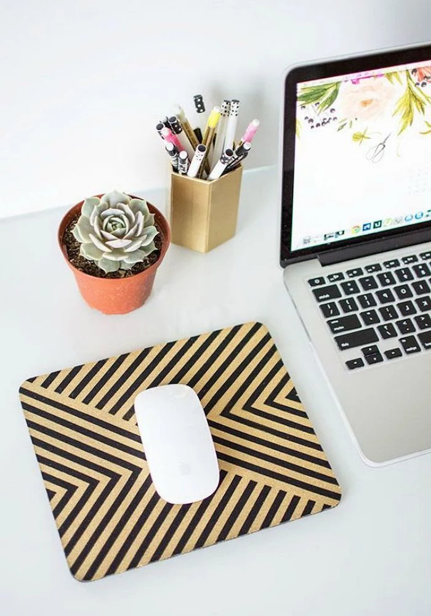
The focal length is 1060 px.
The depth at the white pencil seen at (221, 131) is 104.1 centimetres.
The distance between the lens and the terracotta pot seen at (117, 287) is 97.7 centimetres.
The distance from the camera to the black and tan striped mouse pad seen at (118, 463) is 92.8 centimetres.
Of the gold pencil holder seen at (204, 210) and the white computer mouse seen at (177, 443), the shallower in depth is the white computer mouse.
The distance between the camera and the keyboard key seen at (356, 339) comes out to 98.7 centimetres.
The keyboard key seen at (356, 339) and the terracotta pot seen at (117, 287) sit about 22.8 centimetres from each other.
